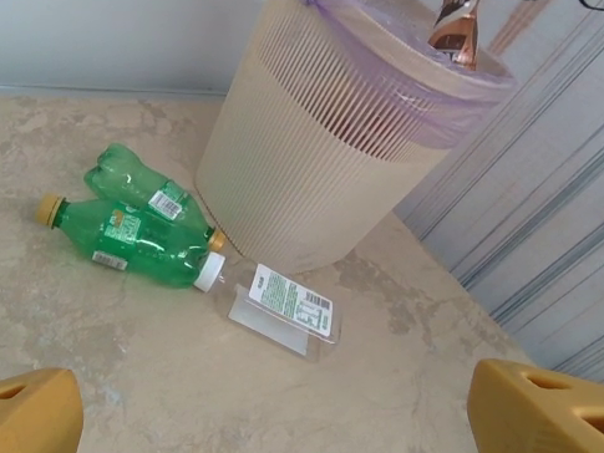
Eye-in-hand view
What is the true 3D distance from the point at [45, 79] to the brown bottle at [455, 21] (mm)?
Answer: about 572 mm
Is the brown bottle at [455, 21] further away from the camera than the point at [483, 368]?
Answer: yes
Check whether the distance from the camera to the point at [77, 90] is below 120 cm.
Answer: yes
